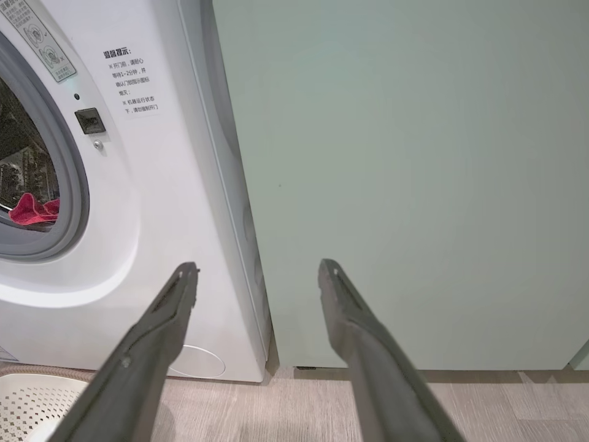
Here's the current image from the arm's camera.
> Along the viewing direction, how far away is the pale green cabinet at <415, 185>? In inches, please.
11.0 inches.
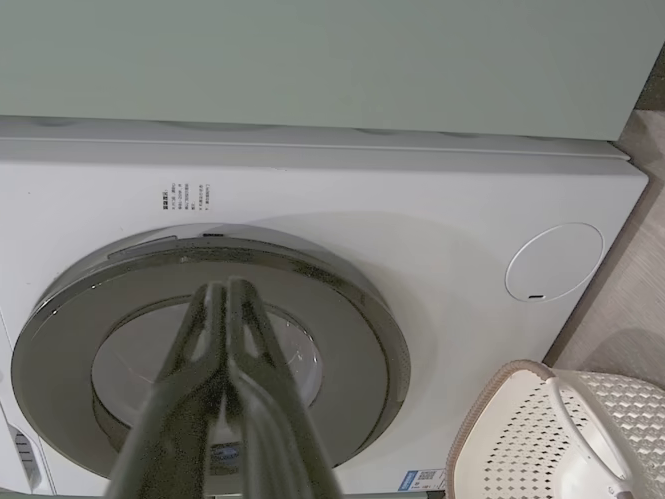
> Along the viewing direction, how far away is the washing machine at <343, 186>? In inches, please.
19.1 inches.
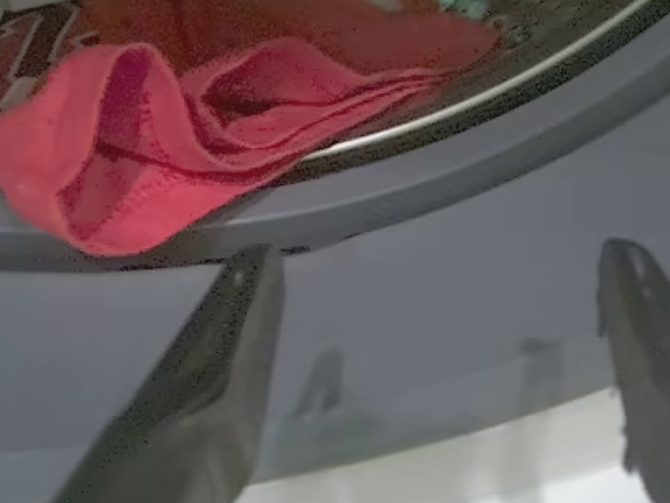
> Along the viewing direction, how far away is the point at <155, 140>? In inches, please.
9.0 inches.
